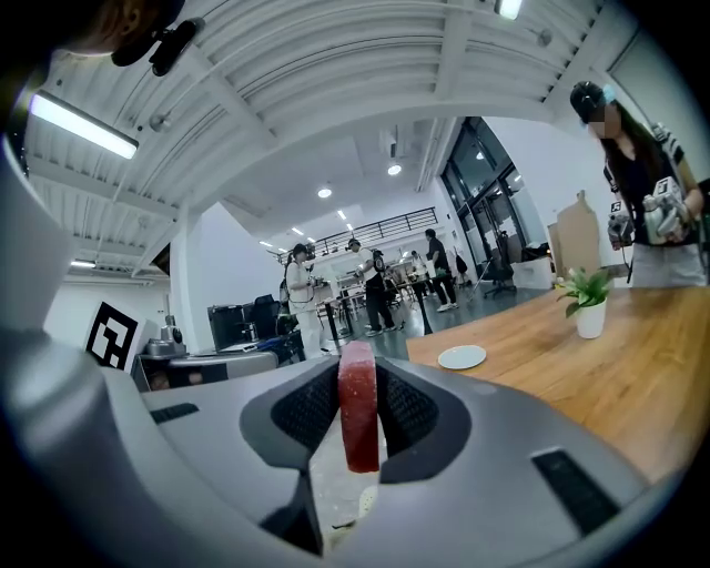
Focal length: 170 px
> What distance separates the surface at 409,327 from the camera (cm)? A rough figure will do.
268 cm
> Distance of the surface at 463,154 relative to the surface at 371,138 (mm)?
2907 mm
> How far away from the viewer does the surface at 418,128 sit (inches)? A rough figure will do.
157 in
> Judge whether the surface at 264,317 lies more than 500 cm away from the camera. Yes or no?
no
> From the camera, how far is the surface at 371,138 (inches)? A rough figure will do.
170 in
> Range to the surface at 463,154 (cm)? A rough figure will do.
398 cm
